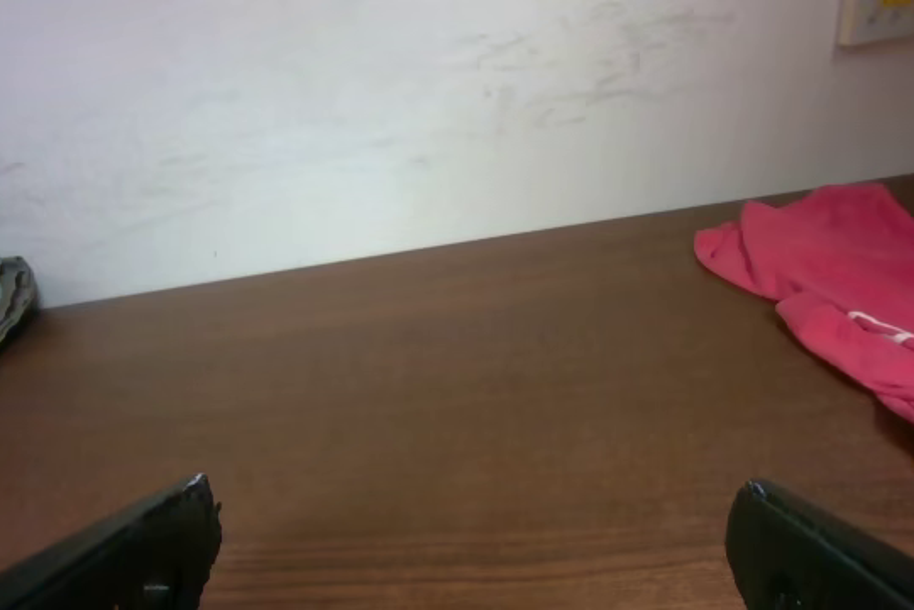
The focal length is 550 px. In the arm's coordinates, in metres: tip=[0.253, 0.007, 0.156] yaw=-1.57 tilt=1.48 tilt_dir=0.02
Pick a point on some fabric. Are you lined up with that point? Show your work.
Fabric: pixel (892, 288)
Going straight down, the gripper lands: below the image
Offset right in the image: about 0.278 m
Offset up in the image: about 0.287 m
Image right, in the arm's axes = (cos(yaw), sin(yaw)) = (cos(-1.57), sin(-1.57)) = (0.001, -1.000)
Image up, in the arm's axes = (-sin(yaw), cos(yaw)) = (1.000, 0.001)
Move = offset right * image right + offset up * image up = 0.278 * (0.001, -1.000) + 0.287 * (1.000, 0.001) = (0.287, -0.278) m
Target = tip + move = (0.253, 0.007) + (0.287, -0.278) = (0.540, -0.271) m
Length of the move = sqrt(0.287^2 + (-0.278)^2) = 0.400 m
Lined up (within 0.02 m)? 0.400 >= 0.02, so no
